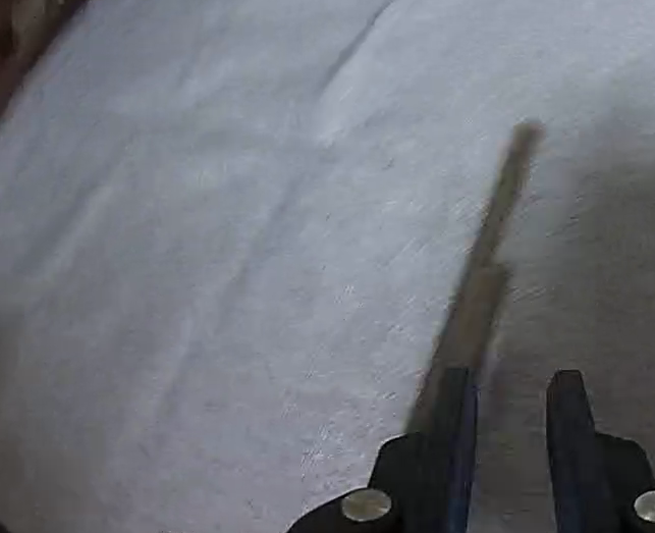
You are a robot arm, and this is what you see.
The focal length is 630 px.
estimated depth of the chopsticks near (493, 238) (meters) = 0.170
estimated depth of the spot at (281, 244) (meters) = 0.217
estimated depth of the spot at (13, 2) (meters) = 0.508
